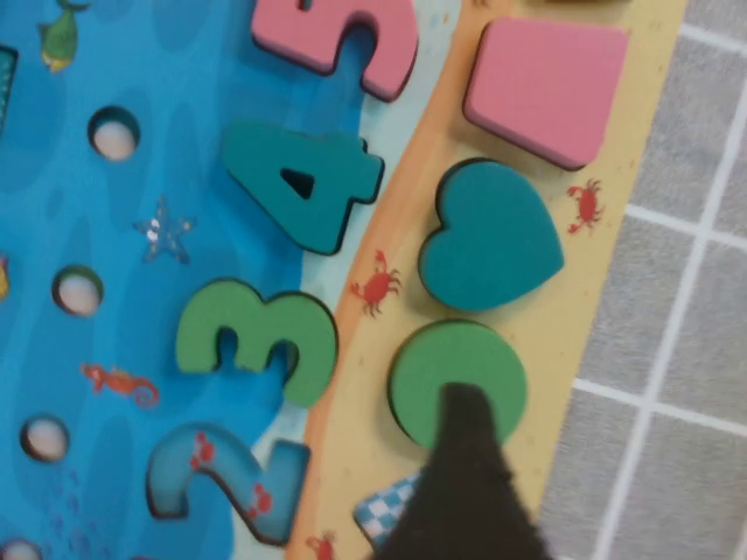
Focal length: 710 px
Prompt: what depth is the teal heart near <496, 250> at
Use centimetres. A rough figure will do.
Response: About 17 centimetres

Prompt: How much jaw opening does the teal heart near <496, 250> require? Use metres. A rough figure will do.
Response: About 0.03 metres

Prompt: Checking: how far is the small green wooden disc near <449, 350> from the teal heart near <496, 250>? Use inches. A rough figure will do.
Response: About 1 inch

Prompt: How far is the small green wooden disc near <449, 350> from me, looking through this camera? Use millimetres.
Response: About 172 millimetres

